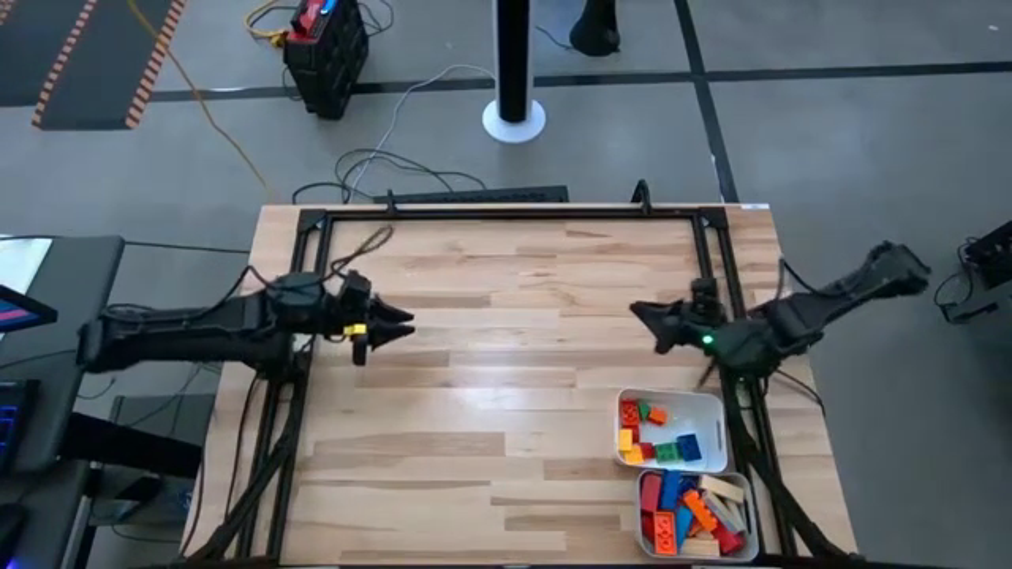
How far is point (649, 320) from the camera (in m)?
0.83
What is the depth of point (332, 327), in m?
0.82
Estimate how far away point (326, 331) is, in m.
0.82
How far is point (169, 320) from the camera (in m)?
0.77
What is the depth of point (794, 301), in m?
0.74
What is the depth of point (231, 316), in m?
0.78
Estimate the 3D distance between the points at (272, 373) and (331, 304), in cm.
21.9
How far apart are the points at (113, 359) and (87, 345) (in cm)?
4.6
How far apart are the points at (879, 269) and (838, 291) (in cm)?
7.4
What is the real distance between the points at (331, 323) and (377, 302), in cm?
8.7
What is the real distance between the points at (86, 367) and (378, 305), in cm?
44.7
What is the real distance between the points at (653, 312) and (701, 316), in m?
0.07
